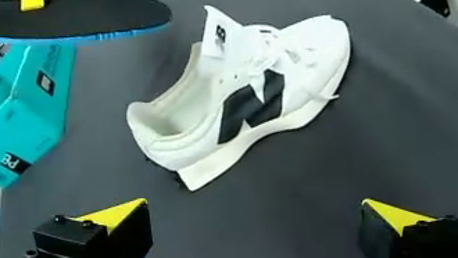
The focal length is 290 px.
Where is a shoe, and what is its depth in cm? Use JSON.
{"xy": [256, 81], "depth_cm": 30.9}
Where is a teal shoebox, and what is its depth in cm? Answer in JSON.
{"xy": [18, 121], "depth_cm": 45.2}
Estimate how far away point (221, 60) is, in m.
0.279
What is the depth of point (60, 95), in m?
0.597
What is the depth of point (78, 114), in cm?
55.4
